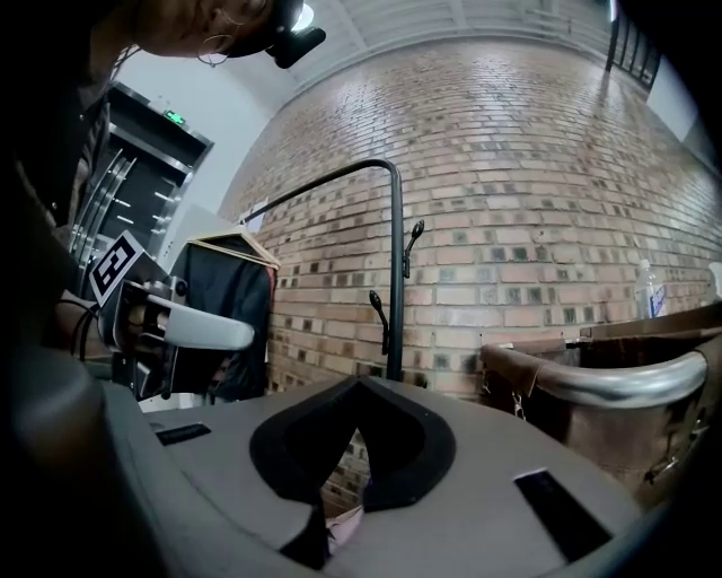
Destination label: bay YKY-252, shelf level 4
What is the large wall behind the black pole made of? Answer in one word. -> Brick
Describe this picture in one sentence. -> A fisheye view of a room shows a person with glasses beside a device bearing a black-and-white marker, with a dark garment, a curved black metal pole and a large brown container nearby.
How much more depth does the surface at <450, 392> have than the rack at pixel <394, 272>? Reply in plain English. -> In this image, the surface at <450, 392> is behind the rack at pixel <394, 272> by roughly 99 millimeters.
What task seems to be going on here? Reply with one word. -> Hanging
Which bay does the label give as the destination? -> Bay YKY-252
